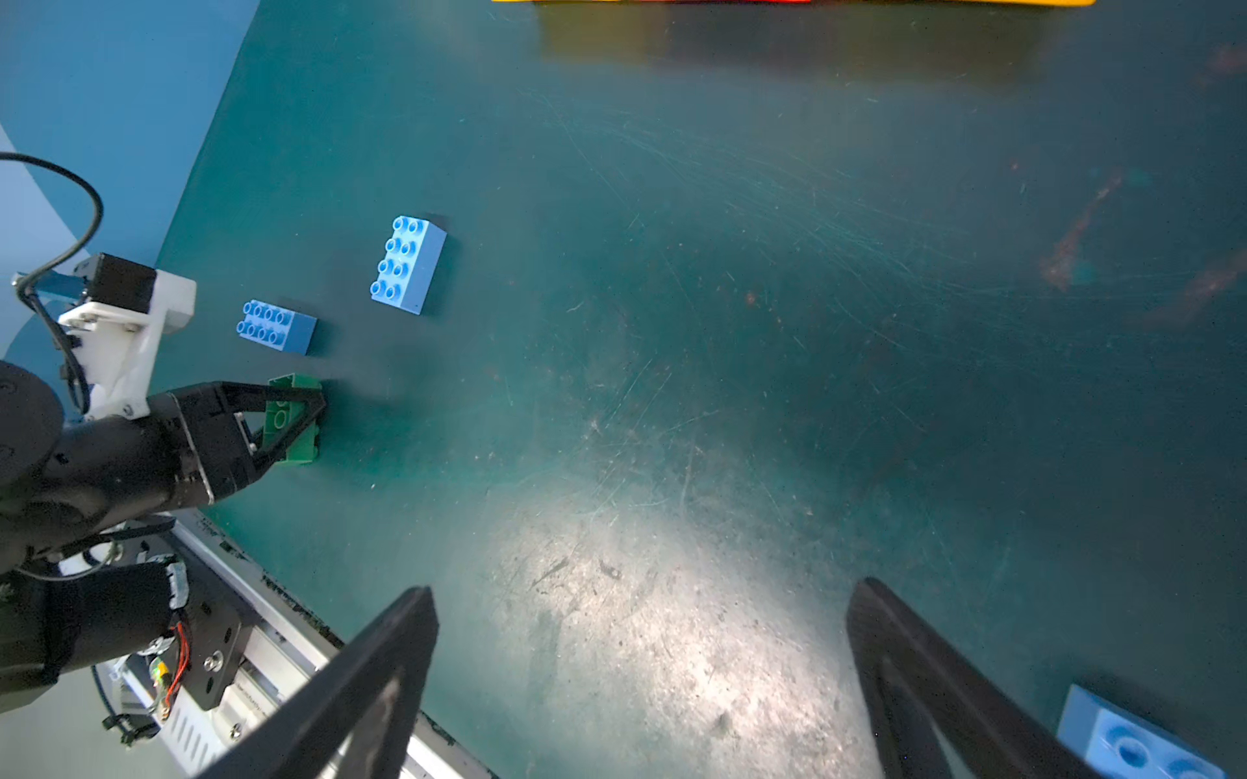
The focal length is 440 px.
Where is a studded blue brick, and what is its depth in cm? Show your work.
Location: (413, 247)
Edge pixels: (393, 305), (422, 219)
Apparent size = √((422 − 393)² + (305 − 219)²) = 91 px
Physical size ≈ 6.3 cm
Depth = focal length × physical size ÷ apparent size = 440 × 6.3 ÷ 91 = 30.5 cm
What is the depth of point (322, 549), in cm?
32.5
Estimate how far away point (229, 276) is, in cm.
43.6
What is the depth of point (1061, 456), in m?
0.185
